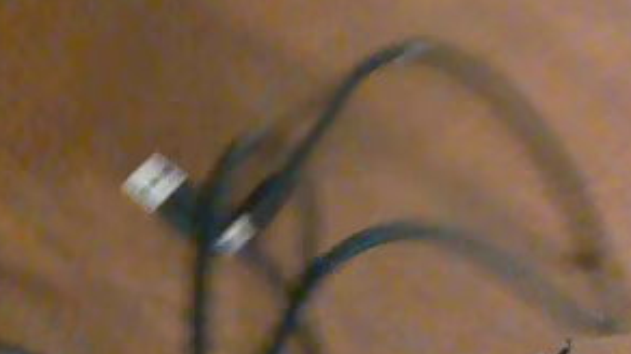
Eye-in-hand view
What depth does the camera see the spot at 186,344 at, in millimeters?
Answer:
Somewhere near 197 mm.
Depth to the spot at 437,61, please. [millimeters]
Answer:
It's 247 mm away.
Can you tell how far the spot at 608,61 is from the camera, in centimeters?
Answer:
25.8 cm.
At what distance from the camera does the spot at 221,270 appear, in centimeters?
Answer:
Roughly 20.6 cm from the viewpoint.
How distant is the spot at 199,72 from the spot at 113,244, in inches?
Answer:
Straight line: 2.6 in.
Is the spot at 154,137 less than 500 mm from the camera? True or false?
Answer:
true
